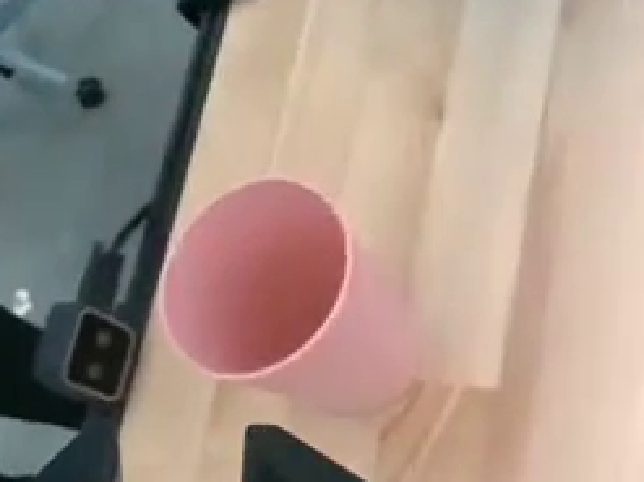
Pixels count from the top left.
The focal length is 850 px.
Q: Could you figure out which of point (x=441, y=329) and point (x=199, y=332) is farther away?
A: Point (x=441, y=329)
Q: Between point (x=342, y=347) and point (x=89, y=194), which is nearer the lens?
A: Point (x=342, y=347)
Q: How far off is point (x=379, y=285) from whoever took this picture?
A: ~0.343 m
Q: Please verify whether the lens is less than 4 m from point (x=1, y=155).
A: Yes
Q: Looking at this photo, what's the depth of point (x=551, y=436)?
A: ~0.357 m
